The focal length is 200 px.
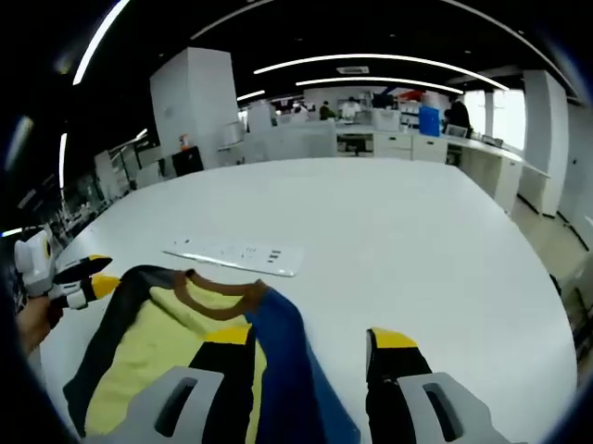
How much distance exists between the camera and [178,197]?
62.2 centimetres

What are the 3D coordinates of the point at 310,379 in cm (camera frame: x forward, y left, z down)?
(12.9, -0.4, 11.5)

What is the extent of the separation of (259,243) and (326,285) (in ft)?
0.445

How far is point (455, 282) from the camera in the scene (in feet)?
0.606

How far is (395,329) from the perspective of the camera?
6.27 inches

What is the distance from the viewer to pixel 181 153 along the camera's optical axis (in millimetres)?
2156

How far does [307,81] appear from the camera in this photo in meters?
4.500

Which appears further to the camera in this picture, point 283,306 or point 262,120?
point 262,120

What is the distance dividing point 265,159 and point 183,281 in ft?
2.498

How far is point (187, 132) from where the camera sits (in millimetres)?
2199

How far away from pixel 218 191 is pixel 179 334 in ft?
1.657

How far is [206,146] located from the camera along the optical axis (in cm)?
236.8

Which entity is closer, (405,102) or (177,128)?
(177,128)

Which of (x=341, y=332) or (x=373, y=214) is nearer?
(x=341, y=332)

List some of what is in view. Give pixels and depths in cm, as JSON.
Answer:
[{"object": "white table", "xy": [417, 231], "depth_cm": 27.6}]

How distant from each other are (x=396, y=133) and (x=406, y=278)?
6.431ft

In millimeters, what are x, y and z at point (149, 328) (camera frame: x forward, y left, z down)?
(171, 200, 117)

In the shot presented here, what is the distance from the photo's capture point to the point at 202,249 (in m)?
0.312
